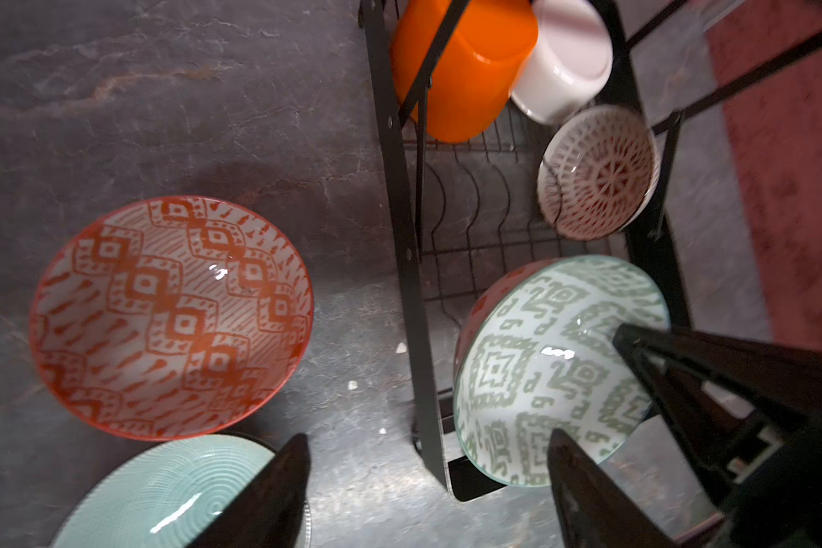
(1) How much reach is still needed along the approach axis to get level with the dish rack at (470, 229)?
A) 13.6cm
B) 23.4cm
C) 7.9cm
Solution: B
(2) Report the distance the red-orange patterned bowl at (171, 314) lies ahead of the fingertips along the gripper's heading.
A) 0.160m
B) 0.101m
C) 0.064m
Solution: B
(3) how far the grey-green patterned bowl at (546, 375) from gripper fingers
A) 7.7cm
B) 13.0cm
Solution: B
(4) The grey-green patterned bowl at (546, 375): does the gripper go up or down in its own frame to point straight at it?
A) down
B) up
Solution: A
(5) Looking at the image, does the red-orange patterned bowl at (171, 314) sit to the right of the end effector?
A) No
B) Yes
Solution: A
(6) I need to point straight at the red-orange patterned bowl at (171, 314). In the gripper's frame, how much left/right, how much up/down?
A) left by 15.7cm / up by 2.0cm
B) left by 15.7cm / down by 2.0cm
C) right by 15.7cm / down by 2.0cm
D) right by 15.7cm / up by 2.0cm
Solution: B
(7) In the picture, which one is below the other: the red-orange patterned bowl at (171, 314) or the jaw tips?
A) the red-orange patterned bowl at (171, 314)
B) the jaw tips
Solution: B
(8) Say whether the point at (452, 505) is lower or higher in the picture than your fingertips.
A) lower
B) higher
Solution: A
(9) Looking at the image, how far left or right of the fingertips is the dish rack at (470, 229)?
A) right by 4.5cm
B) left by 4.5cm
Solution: A
